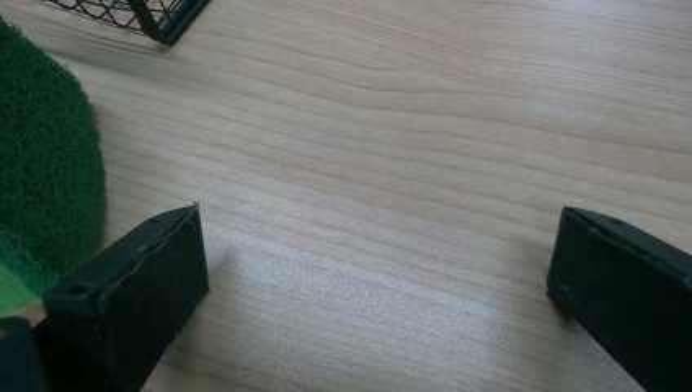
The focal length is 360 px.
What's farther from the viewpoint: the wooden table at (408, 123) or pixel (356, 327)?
That's the wooden table at (408, 123).
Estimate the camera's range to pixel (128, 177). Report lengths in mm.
Somewhere near 111 mm.
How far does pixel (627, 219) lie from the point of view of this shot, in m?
Pixel (627, 219) sits about 0.103 m away.
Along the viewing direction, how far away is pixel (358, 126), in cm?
Maybe 11.9 cm.
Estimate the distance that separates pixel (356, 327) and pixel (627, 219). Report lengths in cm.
That's roughly 8.5 cm.
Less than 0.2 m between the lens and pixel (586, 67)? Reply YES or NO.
YES.
